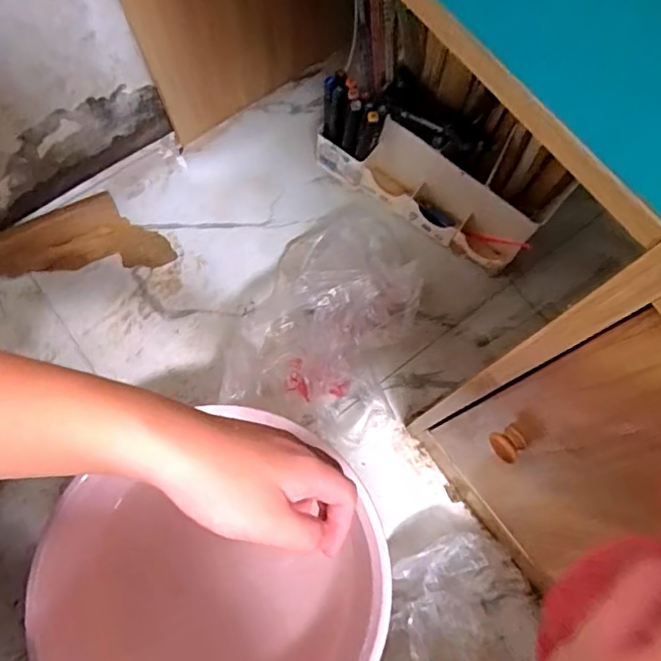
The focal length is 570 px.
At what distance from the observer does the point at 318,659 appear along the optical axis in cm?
61.3

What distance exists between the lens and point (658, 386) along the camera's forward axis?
0.809 ft

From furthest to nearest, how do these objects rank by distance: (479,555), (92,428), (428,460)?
(428,460)
(479,555)
(92,428)

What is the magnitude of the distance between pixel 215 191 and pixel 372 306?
1.049 ft

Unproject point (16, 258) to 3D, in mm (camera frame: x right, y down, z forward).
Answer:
(-434, -100, 784)

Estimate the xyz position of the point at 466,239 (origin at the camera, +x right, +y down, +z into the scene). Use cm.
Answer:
(19.0, -12.6, 78.9)

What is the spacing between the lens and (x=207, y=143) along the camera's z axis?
0.856 m

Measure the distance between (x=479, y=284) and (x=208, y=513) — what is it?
0.590 metres

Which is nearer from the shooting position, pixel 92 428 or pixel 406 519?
pixel 92 428

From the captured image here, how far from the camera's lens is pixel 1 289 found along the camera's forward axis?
787 mm

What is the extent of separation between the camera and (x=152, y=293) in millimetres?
804

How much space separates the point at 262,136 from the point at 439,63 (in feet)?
0.957

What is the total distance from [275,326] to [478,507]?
1.134ft

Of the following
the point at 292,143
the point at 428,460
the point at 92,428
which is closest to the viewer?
the point at 92,428

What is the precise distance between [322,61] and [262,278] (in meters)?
0.345

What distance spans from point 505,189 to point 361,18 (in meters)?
0.295

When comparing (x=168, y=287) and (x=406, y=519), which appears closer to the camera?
(x=406, y=519)

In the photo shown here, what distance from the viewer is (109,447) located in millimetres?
312

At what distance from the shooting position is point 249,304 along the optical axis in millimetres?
798

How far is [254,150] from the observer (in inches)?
33.70

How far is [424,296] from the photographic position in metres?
0.829

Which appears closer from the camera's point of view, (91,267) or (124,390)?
(124,390)

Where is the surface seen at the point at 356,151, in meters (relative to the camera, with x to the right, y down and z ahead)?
(0.034, -0.239, 0.758)
